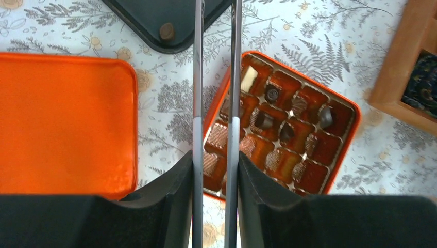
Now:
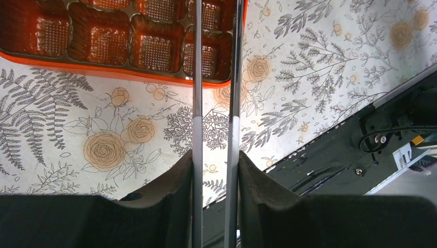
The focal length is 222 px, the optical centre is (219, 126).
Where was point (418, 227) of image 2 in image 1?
on the gripper
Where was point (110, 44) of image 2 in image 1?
hidden
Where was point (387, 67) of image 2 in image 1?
hidden
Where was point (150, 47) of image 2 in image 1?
hidden
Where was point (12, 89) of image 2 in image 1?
hidden
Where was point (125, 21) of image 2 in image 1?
hidden
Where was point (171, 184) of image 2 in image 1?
on the gripper
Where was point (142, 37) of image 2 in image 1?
hidden
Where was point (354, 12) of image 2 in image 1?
[398, 182]
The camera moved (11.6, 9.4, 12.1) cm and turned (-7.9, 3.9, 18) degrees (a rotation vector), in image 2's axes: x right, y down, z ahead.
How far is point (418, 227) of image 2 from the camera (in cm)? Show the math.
Match in image 1: it moves with the camera, so can't triangulate
Depth ~ 3.1 cm
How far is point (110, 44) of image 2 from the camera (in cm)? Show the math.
Match in image 1: hidden, so can't triangulate
Depth ~ 21.2 cm
